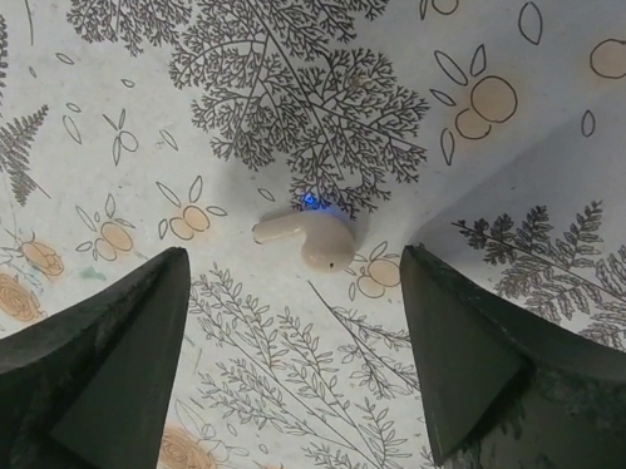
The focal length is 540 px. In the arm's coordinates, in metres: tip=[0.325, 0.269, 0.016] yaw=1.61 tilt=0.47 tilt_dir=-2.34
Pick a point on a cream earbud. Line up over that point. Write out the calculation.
Cream earbud: pixel (326, 252)
Where the gripper would land: (302, 243)
Gap right in the picture ≈ 0.007 m
Gap up in the picture ≈ -0.001 m
Picture right, in the arm's axes = (cos(yaw), sin(yaw)) = (cos(1.61), sin(1.61)) = (-0.039, 0.999)
Picture up, in the arm's axes = (-sin(yaw), cos(yaw)) = (-0.999, -0.039)
Move = gap right × picture right + gap up × picture up = 0.007 × (-0.039, 0.999) + (-0.001) × (-0.999, -0.039) = (0.001, 0.007) m
Goal = tip + move = (0.325, 0.269) + (0.001, 0.007) = (0.326, 0.276) m
Length of the move = √(0.001² + 0.007²) = 0.007 m
Lined up before the move (within 0.02 m)? 0.007 < 0.02, so yes
